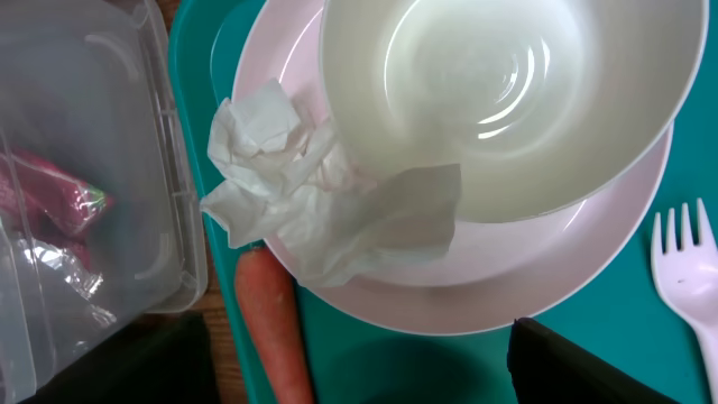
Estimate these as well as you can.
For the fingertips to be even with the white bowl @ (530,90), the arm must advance 9.4 cm.
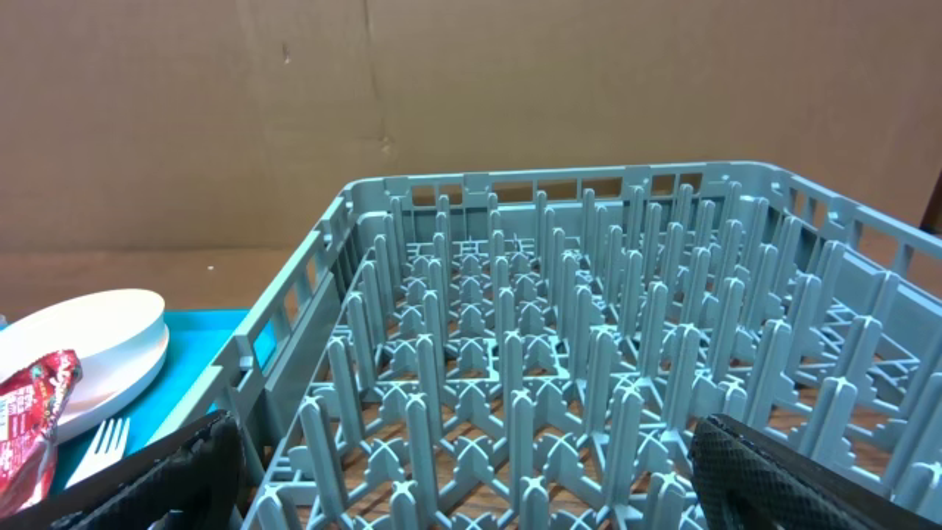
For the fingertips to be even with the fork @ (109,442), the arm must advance 17.3 cm.
